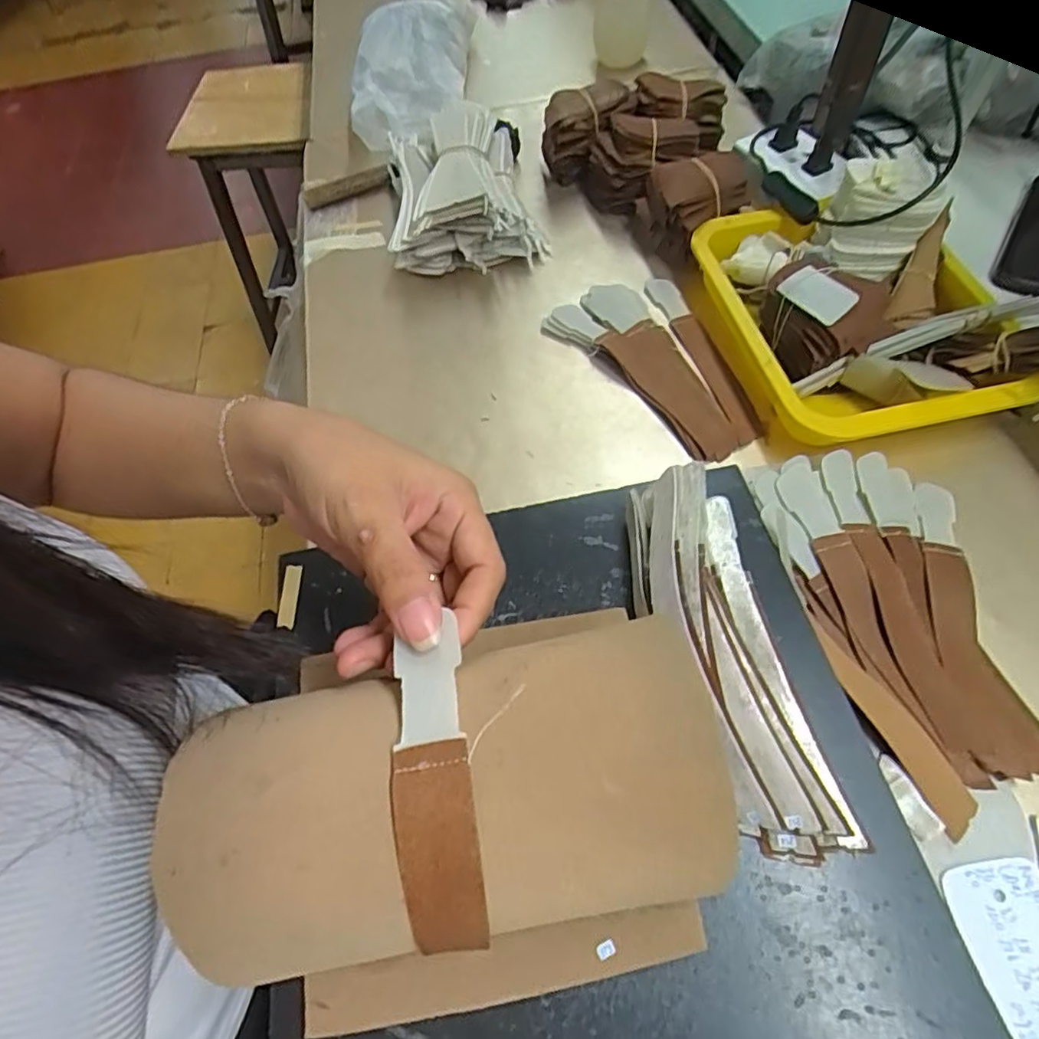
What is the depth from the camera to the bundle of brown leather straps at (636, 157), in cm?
61.6
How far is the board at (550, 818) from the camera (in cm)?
20.4
